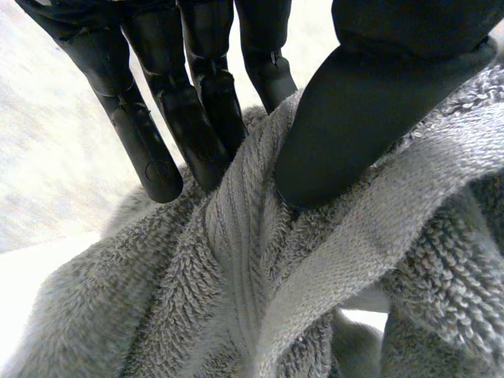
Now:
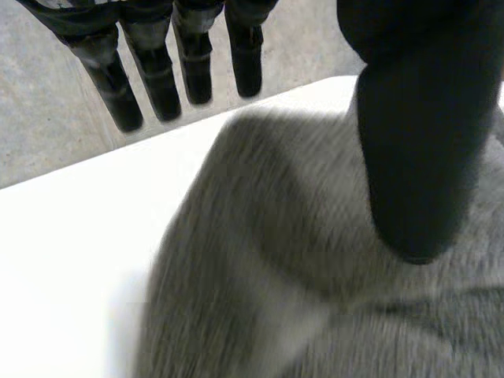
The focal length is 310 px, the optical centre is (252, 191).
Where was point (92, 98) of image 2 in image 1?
[129, 174]
